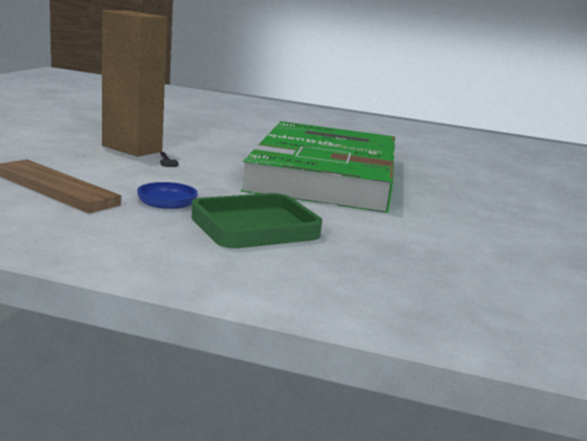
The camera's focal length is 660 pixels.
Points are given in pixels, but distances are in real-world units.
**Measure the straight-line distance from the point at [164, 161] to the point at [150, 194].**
about 11.2 cm

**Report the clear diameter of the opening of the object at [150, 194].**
about 4.9 cm

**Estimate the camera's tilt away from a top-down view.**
about 70 degrees

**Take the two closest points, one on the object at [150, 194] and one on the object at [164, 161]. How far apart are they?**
about 8.4 cm

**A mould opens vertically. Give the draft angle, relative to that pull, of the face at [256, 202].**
about 1 degree

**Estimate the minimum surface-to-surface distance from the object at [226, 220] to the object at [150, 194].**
about 1.4 cm

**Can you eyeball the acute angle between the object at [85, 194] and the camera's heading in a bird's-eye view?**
about 57 degrees

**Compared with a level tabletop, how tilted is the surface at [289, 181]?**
about 90 degrees

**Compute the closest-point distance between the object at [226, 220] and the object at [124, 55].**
about 18.6 cm

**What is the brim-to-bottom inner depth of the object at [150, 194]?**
about 0.7 cm

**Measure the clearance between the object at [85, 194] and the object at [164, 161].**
about 11.7 cm

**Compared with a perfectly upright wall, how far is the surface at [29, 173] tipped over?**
about 89 degrees

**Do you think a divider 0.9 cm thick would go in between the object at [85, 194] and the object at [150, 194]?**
yes

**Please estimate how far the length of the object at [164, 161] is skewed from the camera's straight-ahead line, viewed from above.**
about 23 degrees

